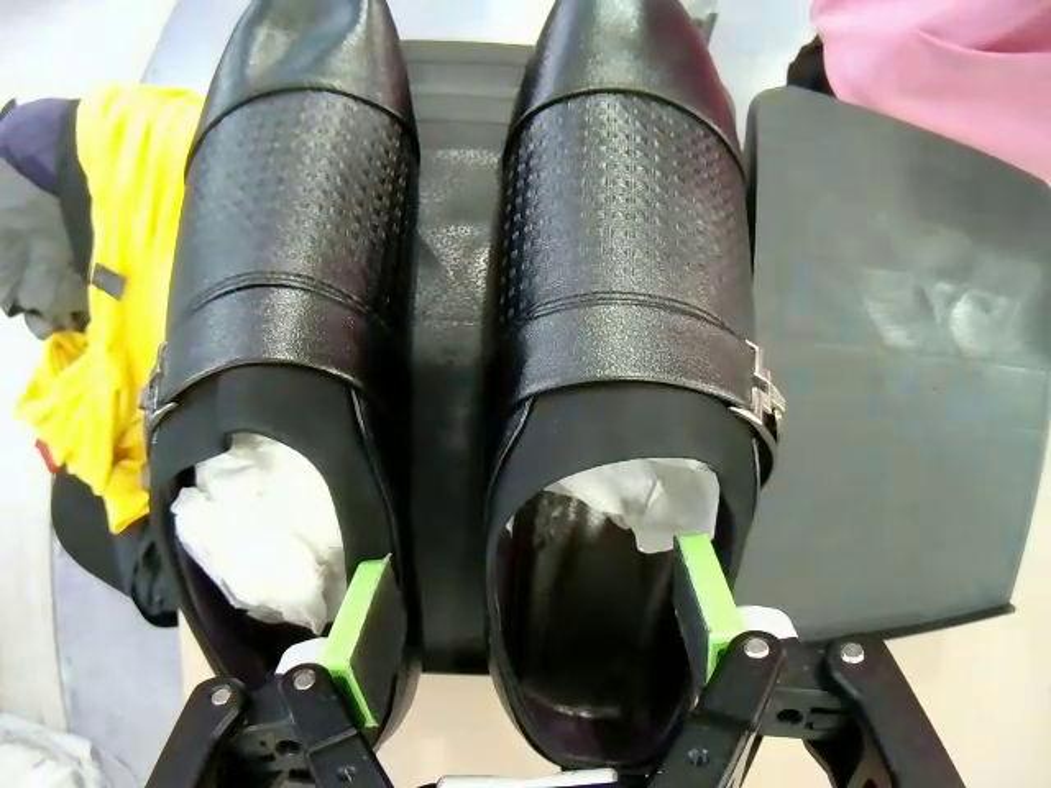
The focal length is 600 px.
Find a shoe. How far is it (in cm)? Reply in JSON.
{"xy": [626, 352], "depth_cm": 13.3}
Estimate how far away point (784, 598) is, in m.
0.244
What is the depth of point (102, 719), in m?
1.041
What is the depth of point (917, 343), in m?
0.232
